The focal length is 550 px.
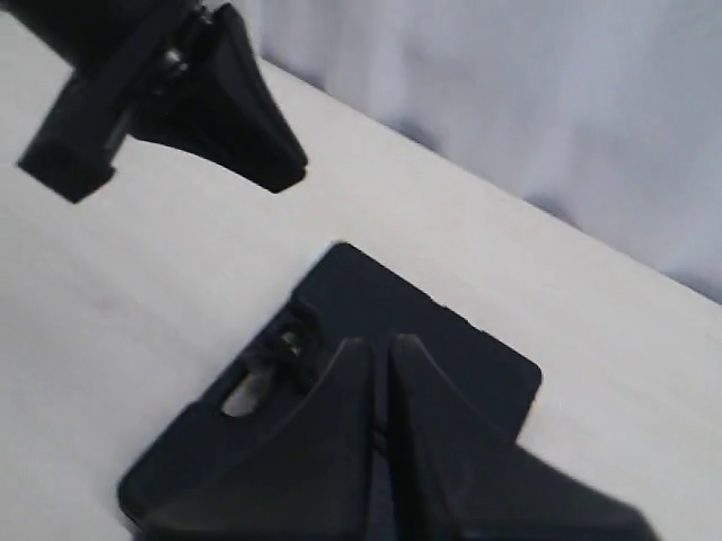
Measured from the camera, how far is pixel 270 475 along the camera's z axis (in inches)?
2.59

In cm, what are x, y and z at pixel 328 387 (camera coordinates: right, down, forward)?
(-0.5, 2.3, 9.3)

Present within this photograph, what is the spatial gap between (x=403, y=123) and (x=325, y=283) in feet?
1.063

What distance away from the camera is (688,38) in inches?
19.16

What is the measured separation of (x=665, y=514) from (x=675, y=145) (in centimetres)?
34.0

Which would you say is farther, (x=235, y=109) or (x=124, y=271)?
(x=124, y=271)

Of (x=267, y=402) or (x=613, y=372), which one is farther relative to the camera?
(x=613, y=372)

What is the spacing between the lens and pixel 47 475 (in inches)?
16.34

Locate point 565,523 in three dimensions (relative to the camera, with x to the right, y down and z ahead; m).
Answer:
(0.019, 0.026, 0.052)

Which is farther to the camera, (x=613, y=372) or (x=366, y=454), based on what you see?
(x=613, y=372)

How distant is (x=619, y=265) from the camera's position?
0.655 meters

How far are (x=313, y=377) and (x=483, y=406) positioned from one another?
136 mm

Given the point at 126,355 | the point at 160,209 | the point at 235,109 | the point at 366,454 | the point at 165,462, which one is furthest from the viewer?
the point at 160,209

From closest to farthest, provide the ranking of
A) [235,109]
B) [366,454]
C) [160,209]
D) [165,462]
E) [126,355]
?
[366,454] → [235,109] → [165,462] → [126,355] → [160,209]

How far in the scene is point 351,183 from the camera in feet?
2.163

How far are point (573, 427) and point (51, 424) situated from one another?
17.49 inches

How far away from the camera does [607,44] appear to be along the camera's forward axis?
0.525 metres

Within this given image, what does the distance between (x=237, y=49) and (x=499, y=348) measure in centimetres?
34.4

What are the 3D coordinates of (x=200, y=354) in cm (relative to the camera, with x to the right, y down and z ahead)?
(-14.1, 9.4, 49.3)

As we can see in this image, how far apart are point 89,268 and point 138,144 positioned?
0.172 m

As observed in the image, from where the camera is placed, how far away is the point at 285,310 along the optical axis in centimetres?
46.3

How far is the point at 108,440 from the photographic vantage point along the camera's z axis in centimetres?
43.7

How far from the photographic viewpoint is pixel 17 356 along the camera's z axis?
1.519 ft
